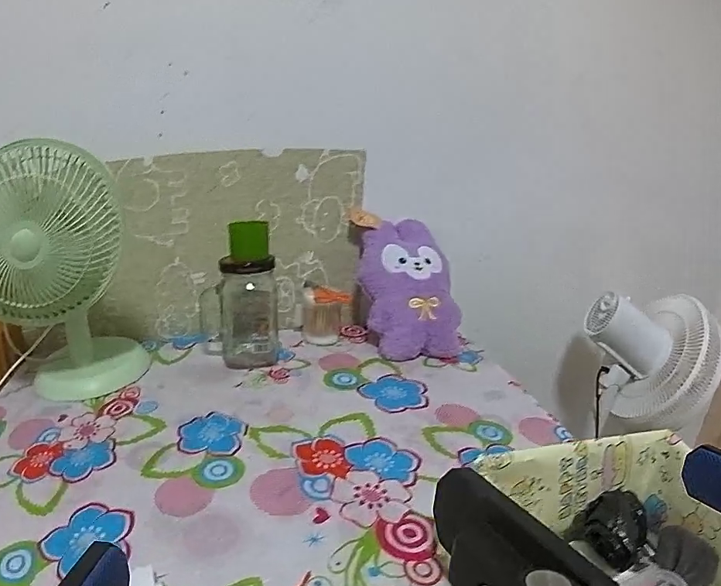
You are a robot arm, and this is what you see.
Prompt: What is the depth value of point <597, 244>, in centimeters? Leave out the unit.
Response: 87.0

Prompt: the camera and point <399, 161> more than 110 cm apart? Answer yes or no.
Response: no

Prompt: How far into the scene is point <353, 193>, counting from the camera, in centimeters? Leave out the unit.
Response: 72.8

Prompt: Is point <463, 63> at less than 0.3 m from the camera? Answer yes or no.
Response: no

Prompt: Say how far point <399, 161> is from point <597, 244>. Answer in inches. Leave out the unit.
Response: 17.3

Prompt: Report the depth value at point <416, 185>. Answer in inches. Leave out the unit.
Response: 29.5

